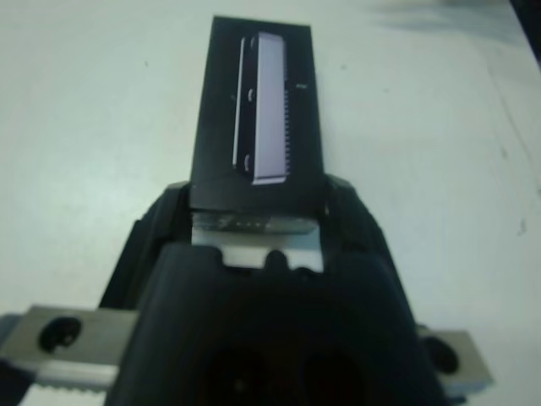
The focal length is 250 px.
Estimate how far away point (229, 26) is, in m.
0.13
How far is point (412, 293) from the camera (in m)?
0.12
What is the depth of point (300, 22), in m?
0.17
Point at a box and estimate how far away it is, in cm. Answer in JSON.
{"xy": [258, 179], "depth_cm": 10.3}
